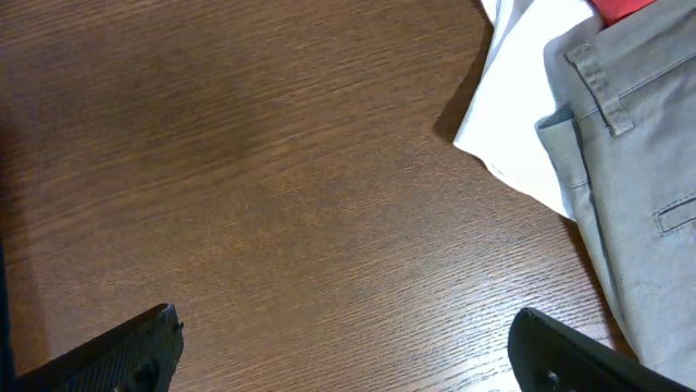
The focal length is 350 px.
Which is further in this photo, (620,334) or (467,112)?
(620,334)

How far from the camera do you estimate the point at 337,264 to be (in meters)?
0.20

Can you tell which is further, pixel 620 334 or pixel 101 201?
pixel 620 334

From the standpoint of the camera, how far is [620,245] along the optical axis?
195 mm

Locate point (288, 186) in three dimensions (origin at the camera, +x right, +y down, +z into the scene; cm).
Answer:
(-3.2, -0.4, 19.9)

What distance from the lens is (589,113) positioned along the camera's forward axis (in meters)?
0.19

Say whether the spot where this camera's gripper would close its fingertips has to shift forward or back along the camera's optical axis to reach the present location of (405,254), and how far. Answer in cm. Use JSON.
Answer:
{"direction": "forward", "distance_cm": 11.0}

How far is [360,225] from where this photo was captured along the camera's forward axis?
0.20 meters

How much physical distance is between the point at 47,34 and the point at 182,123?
8.5 cm

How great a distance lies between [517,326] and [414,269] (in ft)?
0.37

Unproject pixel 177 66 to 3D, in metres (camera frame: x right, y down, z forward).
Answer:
(-0.092, -0.070, 0.193)

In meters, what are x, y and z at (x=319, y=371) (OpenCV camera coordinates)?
(-0.015, 0.103, 0.204)

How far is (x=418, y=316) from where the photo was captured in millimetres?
207

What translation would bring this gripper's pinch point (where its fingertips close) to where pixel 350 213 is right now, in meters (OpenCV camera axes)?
(0.004, -0.024, 0.107)

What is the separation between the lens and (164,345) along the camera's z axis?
87 mm

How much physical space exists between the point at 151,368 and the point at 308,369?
139mm

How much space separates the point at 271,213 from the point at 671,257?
0.23 metres

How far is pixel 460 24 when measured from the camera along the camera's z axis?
20.3cm

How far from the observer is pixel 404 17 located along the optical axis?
7.89 inches

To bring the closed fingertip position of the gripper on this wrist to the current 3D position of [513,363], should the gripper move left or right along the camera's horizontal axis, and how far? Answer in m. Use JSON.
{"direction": "right", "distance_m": 0.045}

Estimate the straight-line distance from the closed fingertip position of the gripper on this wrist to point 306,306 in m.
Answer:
0.11

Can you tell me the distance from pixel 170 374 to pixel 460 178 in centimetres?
17.1

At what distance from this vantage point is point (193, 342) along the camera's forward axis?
0.20 m

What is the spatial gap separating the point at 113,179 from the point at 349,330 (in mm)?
157
